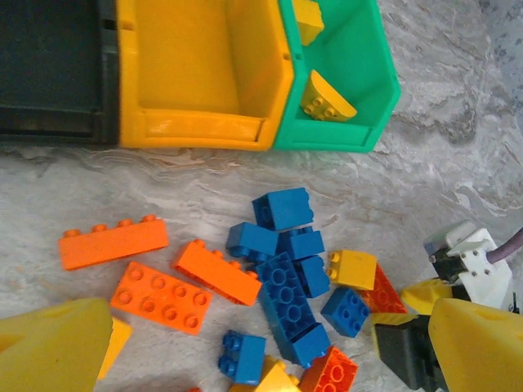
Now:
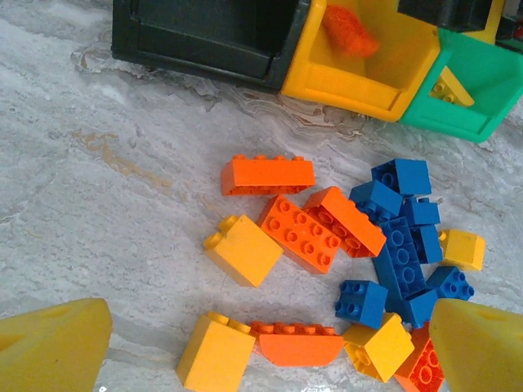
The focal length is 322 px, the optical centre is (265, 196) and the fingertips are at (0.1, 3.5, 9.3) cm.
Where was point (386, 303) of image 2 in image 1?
[270, 350]
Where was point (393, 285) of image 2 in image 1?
[278, 327]
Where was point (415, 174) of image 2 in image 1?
[292, 205]
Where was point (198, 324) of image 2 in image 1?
out of view
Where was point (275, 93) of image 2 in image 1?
[115, 146]
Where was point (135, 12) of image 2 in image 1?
out of view
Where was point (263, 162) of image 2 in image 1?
[101, 234]
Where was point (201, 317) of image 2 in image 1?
out of view
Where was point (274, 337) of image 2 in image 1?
out of view
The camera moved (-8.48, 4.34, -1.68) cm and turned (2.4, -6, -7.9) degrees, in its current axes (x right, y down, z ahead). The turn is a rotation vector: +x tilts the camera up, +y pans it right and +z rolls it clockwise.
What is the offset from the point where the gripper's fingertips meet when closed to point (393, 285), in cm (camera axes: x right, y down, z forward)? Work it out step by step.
Match in image 1: (278, 327)
Lens distortion: small
With the camera's turn undone = (278, 327) rotated by (-2.4, 6, 7.9) degrees = (293, 347)
Parallax in x = 293 - 393 = -100 px
Pixels from centre = 293 - 265 = 28 px
Depth = (focal length · move right - pixels from centre · move ahead) / parallax = (322 · (-8.48) - 28 · (-1.68)) / (-100) = (-2730.56 - (-47.04)) / (-100) = -2683.52 / (-100) = 26.8 cm
Right of the camera ≈ 10.8 cm
Down from the camera ≈ 7.5 cm
From the fingertips = (right, down, depth) - fingertips = (10.8, 7.5, 26.8) - (0.1, 3.5, 9.3) = (10.7, 4.0, 17.5) cm
Between the fingers? no
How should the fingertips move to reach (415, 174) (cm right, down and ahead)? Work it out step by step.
Match in image 1: (292, 205)
Lens distortion: small
With the camera's turn undone = (292, 205) rotated by (-2.4, 6, 7.9) degrees = (324, 225)
Parallax in x = 324 - 415 = -91 px
Pixels from centre = 324 - 265 = 59 px
Depth = (focal length · move right - pixels from centre · move ahead) / parallax = (322 · (-8.48) - 59 · (-1.68)) / (-91) = (-2730.56 - (-99.12)) / (-91) = -2631.44 / (-91) = 28.9 cm
Right of the camera = (x - centre x) · depth / focal length = (415 - 265) · 28.9 / 322 = 13.5 cm
Down from the camera = (y - centre y) · depth / focal length = (174 - 196) · 28.9 / 322 = -2.0 cm
From the fingertips = (right, down, depth) - fingertips = (13.5, -2.0, 28.9) - (0.1, 3.5, 9.3) = (13.4, -5.5, 19.6) cm
Between the fingers? no
